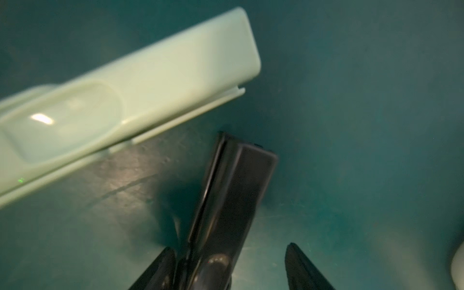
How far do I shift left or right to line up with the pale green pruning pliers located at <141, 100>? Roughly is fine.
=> Probably 3 centimeters left.
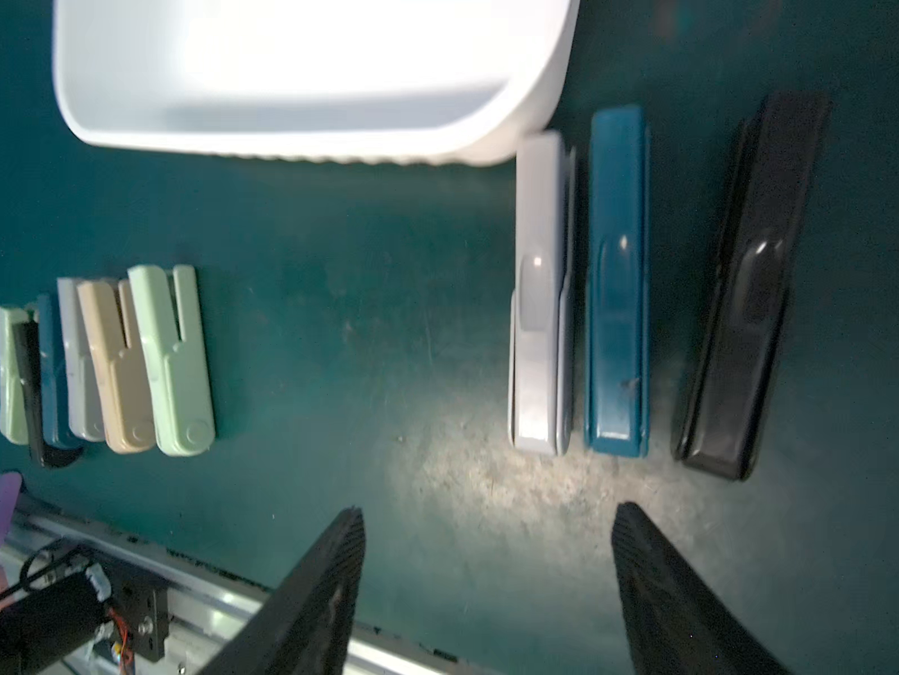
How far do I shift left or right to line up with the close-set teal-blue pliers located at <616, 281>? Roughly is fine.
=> Probably 6 centimeters right.
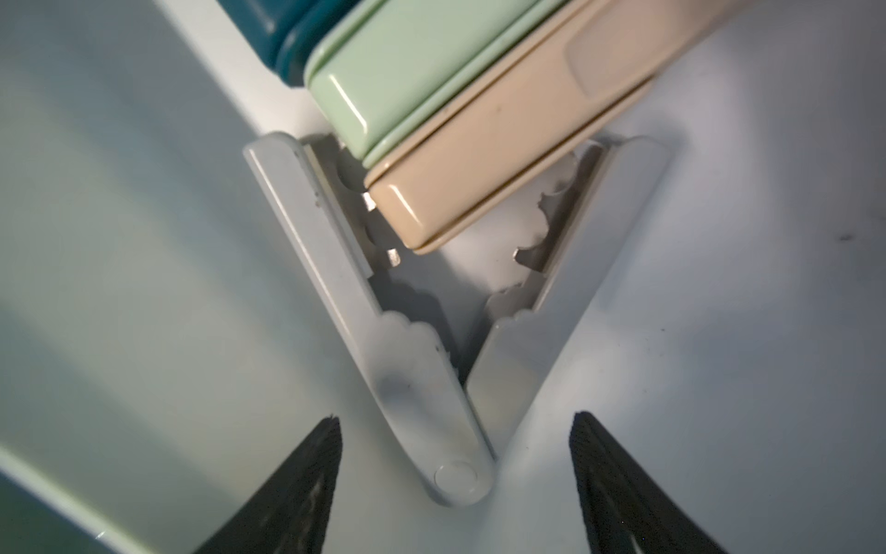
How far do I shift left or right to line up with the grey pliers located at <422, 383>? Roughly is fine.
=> Probably 1 centimeter left.
